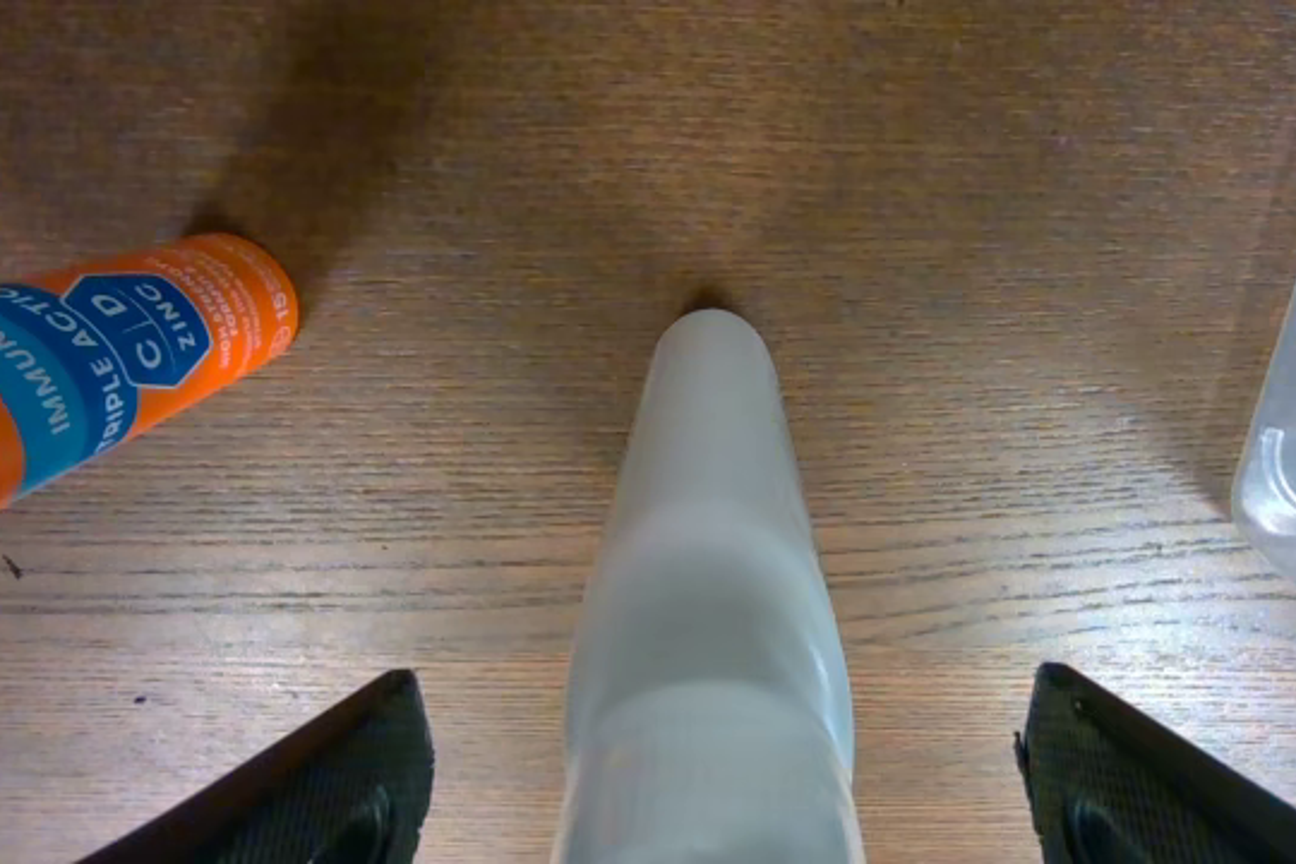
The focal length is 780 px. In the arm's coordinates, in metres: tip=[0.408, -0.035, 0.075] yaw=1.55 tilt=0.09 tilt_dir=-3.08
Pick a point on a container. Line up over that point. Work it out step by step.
Container: at (104, 339)
Going straight down, the gripper lands at: (733, 448)
Offset right in the picture ≈ -0.092 m
Offset up in the picture ≈ 0.038 m
Picture right, in the arm's axes = (cos(yaw), sin(yaw)) = (cos(1.55), sin(1.55)) = (0.021, 1.000)
Picture up, in the arm's axes = (-sin(yaw), cos(yaw)) = (-1.000, 0.021)
Move = offset right * picture right + offset up * picture up = -0.092 * (0.021, 1.000) + 0.038 * (-1.000, 0.021) = (-0.040, -0.091) m
New position = tip + move = (0.408, -0.035) + (-0.040, -0.091) = (0.368, -0.126) m
Distance to move = sqrt((-0.040)^2 + (-0.091)^2) = 0.099 m
Lined up already (within 0.02 m)? 0.099 >= 0.02, so no
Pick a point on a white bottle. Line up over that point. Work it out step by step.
White bottle: at (709, 692)
Going straight down, the gripper lands at: (733, 448)
Offset right in the picture ≈ -0.001 m
Offset up in the picture ≈ 0.014 m (as if seen from straight overhead; perspective puts the point's pixel below the landing spot)
Picture right, in the arm's axes = (cos(yaw), sin(yaw)) = (cos(1.55), sin(1.55)) = (0.021, 1.000)
Picture up, in the arm's axes = (-sin(yaw), cos(yaw)) = (-1.000, 0.021)
Move = offset right * picture right + offset up * picture up = -0.001 * (0.021, 1.000) + 0.014 * (-1.000, 0.021) = (-0.014, -0.001) m
New position = tip + move = (0.408, -0.035) + (-0.014, -0.001) = (0.394, -0.036) m
Distance to move = sqrt((-0.014)^2 + (-0.001)^2) = 0.014 m
Lined up already (within 0.02 m)? 0.014 < 0.02, so yes
